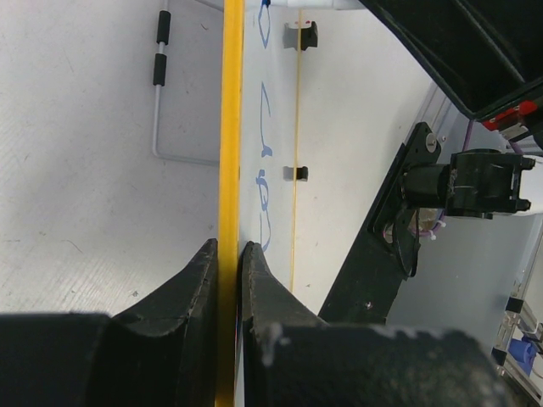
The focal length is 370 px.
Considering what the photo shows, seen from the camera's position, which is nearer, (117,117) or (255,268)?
(255,268)

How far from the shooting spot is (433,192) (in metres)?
0.50

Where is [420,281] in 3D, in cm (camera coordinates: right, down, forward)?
(23.7, 12.6, 60.2)

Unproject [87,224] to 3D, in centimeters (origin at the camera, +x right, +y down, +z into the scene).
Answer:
(-15.1, 1.7, 29.0)

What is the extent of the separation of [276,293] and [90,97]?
267 mm

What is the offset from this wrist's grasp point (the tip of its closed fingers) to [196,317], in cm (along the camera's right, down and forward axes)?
(0.1, 0.5, -7.4)

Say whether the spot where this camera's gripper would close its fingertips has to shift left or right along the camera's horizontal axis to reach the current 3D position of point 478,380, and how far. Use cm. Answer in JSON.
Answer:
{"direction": "right", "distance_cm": 3.4}

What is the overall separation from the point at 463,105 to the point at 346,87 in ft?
1.05

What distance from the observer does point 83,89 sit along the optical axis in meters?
0.28

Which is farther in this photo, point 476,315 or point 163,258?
point 476,315

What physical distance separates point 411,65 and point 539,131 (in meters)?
0.44

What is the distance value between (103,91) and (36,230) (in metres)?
0.12

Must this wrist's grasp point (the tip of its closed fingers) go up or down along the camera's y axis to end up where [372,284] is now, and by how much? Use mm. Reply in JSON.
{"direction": "down", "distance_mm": 95}

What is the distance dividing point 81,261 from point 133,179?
81mm

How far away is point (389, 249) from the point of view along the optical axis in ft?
1.77

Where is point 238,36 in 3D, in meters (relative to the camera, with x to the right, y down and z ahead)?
(-0.011, -0.054, 0.118)

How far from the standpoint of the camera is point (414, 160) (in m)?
0.56

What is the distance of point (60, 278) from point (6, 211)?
0.214ft

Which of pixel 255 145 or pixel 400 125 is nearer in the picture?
pixel 255 145

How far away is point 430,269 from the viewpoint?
0.62 metres

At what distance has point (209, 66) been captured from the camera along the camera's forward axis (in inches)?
13.83

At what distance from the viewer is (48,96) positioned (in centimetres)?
26.7

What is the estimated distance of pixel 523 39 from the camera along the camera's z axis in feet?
0.50

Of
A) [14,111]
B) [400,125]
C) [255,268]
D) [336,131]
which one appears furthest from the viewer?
[400,125]

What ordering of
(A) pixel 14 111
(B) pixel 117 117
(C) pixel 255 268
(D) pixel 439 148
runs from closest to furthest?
(C) pixel 255 268 < (A) pixel 14 111 < (B) pixel 117 117 < (D) pixel 439 148

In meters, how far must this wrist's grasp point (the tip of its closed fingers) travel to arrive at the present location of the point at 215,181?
0.22

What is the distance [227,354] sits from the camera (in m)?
0.04
